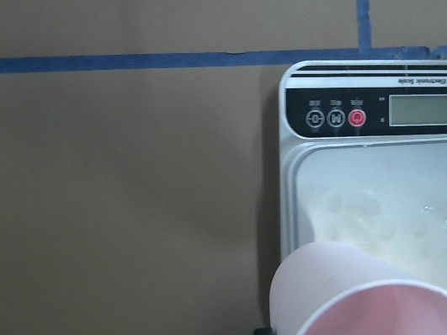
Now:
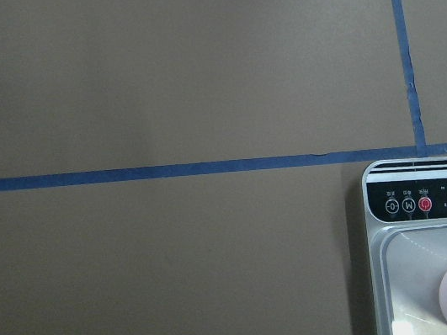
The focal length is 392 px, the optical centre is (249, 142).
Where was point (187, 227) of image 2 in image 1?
[61, 134]
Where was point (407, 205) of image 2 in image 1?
[334, 118]
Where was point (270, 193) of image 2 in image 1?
[168, 97]
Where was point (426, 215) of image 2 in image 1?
[356, 132]
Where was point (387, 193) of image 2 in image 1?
[311, 102]
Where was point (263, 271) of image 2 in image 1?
[154, 190]
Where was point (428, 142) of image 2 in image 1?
[374, 45]
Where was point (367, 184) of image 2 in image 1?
[286, 90]
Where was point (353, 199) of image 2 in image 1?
[273, 110]
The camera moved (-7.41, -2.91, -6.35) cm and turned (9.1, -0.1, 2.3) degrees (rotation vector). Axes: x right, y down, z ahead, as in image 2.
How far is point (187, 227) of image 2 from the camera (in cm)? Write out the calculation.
In image 1: (61, 134)
Lens distortion: small
Without the rotation = (61, 134) rotated by (-9.1, 0.1, -2.3) degrees = (61, 204)
Parallax in x = 61 - 187 = -126 px
Pixels from centre = 61 - 249 = -188 px
Depth = (focal length * move right - pixels from centre * move ahead) / parallax = (392 * (-7.41) - (-188) * (-6.35)) / (-126) = (-2904.72 - 1193.8) / (-126) = -4098.52 / (-126) = 32.5 cm
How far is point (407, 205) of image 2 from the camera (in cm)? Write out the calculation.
In image 1: (334, 118)
Lens distortion: small
Without the rotation = (334, 118) rotated by (-9.1, 0.1, -2.3) degrees = (335, 177)
Parallax in x = 335 - 407 = -72 px
Pixels from centre = 335 - 249 = 86 px
Depth = (focal length * move right - pixels from centre * move ahead) / parallax = (392 * (-7.41) - 86 * (-6.35)) / (-72) = (-2904.72 - (-546.1)) / (-72) = -2358.62 / (-72) = 32.8 cm
